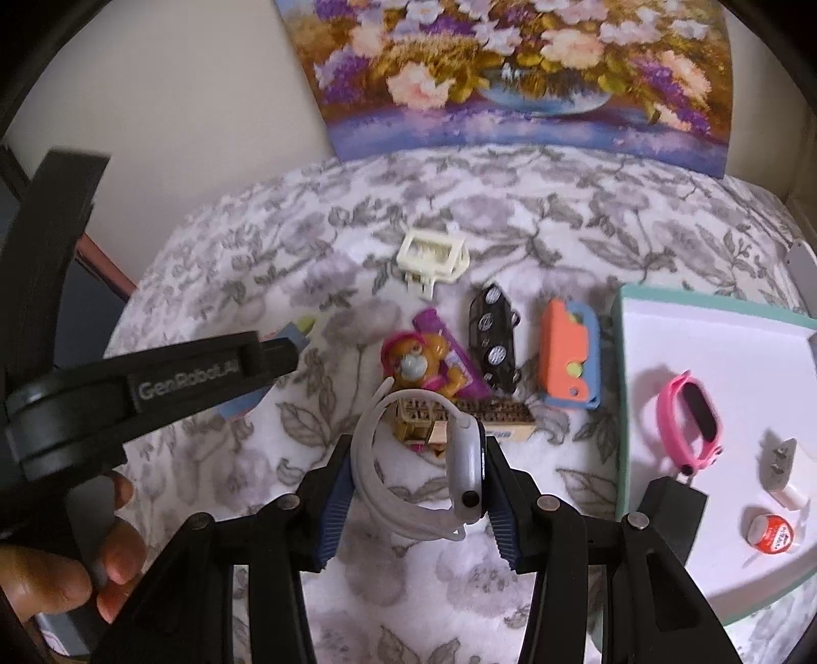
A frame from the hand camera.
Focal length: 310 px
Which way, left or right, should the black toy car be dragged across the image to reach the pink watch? right
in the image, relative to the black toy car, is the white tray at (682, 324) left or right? right
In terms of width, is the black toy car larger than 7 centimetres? nope
